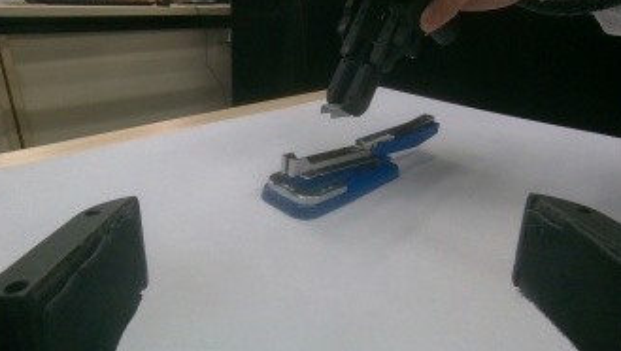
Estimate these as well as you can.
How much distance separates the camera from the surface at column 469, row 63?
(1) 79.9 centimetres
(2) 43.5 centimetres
(1)
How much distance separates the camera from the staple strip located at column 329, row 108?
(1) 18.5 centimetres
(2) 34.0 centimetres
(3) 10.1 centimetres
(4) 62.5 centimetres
(2)
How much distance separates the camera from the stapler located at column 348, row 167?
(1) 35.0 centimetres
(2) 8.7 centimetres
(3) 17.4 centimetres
(1)
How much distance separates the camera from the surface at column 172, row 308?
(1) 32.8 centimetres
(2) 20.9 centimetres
(2)
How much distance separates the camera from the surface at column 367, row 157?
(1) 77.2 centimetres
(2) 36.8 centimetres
(2)
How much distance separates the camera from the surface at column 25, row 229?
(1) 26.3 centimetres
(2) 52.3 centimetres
(1)
